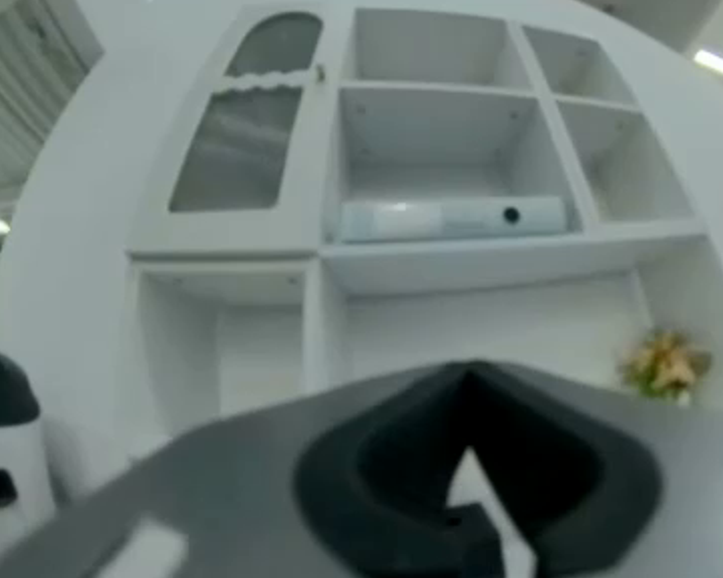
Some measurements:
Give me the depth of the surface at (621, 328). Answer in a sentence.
The surface at (621, 328) has a depth from the camera of 530 millimeters.
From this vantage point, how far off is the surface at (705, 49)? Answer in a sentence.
The estimated depth of the surface at (705, 49) from the camera is 1860 millimeters.
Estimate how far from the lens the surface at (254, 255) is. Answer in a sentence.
The range from the camera to the surface at (254, 255) is 401 millimeters.
